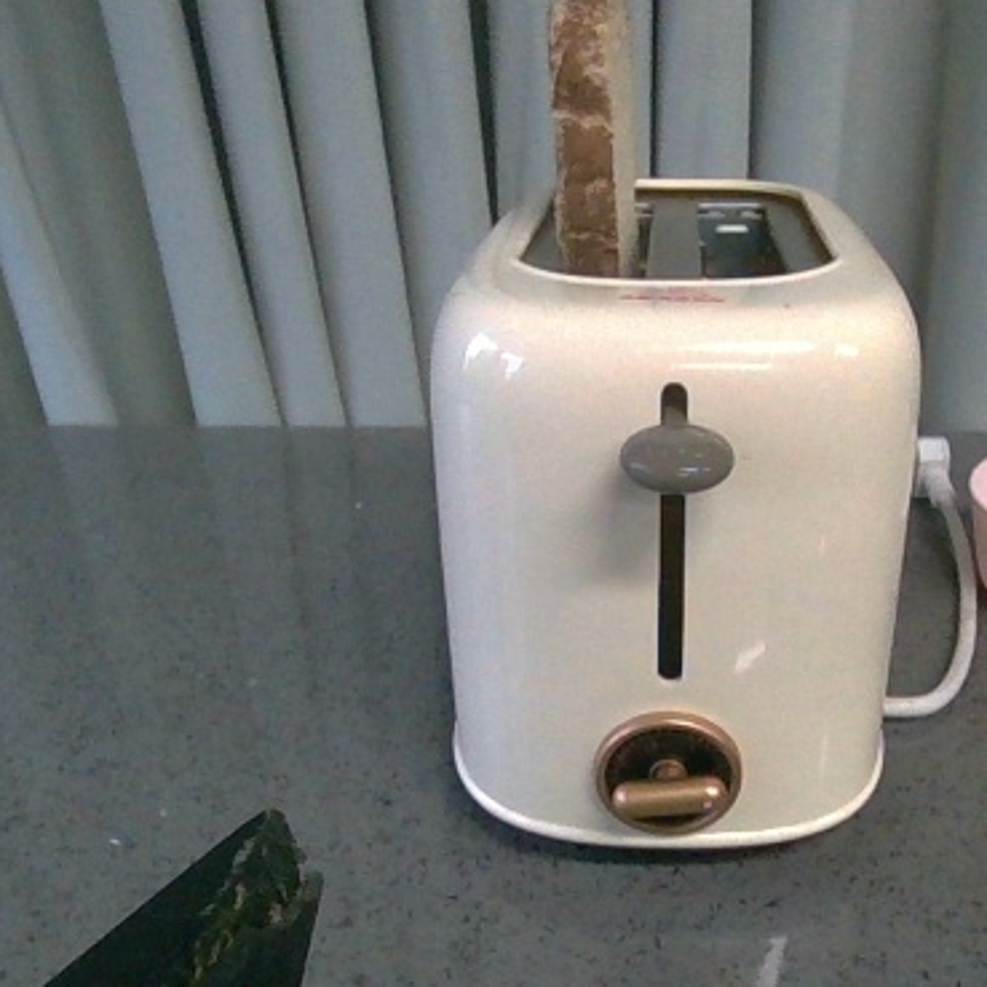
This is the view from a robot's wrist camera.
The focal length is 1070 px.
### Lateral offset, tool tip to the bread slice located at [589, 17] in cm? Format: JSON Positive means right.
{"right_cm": -1.9}

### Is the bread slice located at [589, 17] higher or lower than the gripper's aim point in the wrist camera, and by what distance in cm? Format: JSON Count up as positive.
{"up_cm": 6.2}

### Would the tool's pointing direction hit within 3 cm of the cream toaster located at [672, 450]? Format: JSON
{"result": true}

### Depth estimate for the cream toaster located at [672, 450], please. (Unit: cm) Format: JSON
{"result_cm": 22.6}

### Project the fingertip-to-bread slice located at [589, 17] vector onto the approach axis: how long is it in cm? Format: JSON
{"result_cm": 26.4}

